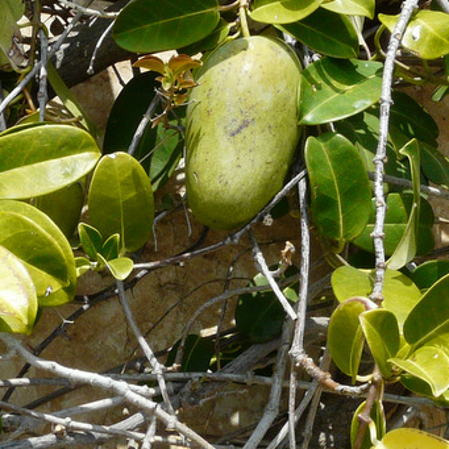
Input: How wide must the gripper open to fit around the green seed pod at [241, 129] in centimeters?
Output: 7.0
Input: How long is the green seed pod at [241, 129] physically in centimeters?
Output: 12.3
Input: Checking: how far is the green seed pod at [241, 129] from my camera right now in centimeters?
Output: 82.1
